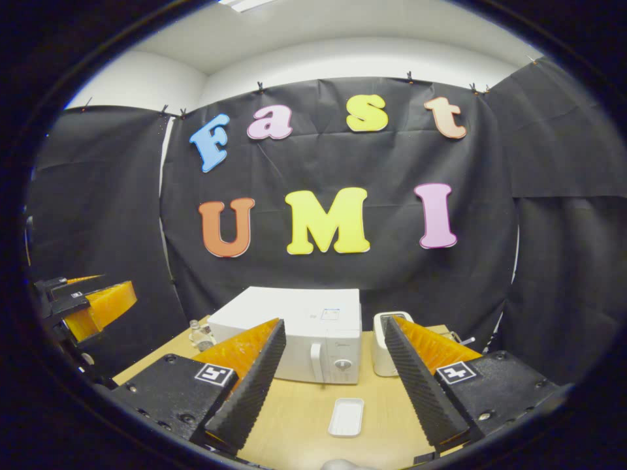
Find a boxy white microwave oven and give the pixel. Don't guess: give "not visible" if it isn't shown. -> (298, 332)
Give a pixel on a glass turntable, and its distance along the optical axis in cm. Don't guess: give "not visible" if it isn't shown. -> not visible
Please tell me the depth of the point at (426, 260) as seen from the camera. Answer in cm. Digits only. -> 77.4
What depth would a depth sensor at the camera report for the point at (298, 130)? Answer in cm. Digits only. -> 87.4
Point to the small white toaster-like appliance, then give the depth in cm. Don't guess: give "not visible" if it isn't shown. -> (379, 346), 47.4 cm
